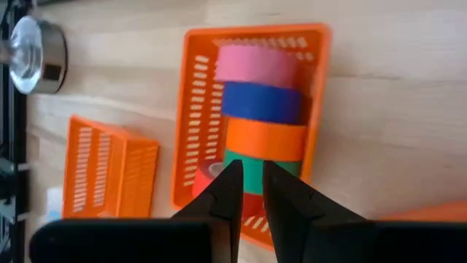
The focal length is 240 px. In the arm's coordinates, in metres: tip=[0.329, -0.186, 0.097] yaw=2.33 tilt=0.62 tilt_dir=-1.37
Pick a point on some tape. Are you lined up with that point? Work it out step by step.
Tape: at (260, 102)
Spot straight below the gripper: (295, 154)
Error right in the image ≈ -0.021 m
Error up in the image ≈ 0.035 m
Image right, in the arm's axes = (cos(yaw), sin(yaw)) = (cos(2.33), sin(2.33)) = (-0.688, 0.725)
Image up, in the arm's axes = (-sin(yaw), cos(yaw)) = (-0.725, -0.688)
Move = error right × image right + error up × image up = -0.021 × (-0.688, 0.725) + 0.035 × (-0.725, -0.688) = (-0.011, -0.039) m
Goal = tip + move = (0.329, -0.186) + (-0.011, -0.039) = (0.318, -0.225) m
Distance to move = √((-0.011)² + (-0.039)²) = 0.041 m
Lined up (within 0.02 m)? 0.041 ≥ 0.02, so no
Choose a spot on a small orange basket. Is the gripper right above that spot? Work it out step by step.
Small orange basket: at (111, 154)
Spot straight below the gripper: (295, 154)
Error right in the image ≈ -0.273 m
Error up in the image ≈ -0.025 m
Image right, in the arm's axes = (cos(yaw), sin(yaw)) = (cos(2.33), sin(2.33)) = (-0.688, 0.725)
Image up, in the arm's axes = (-sin(yaw), cos(yaw)) = (-0.725, -0.688)
Move = error right × image right + error up × image up = -0.273 × (-0.688, 0.725) + (-0.025) × (-0.725, -0.688) = (0.206, -0.181) m
Goal = tip + move = (0.329, -0.186) + (0.206, -0.181) = (0.535, -0.367) m
Distance to move = √(0.206² + (-0.181)²) = 0.274 m
Lined up (within 0.02 m)? 0.274 ≥ 0.02, so no
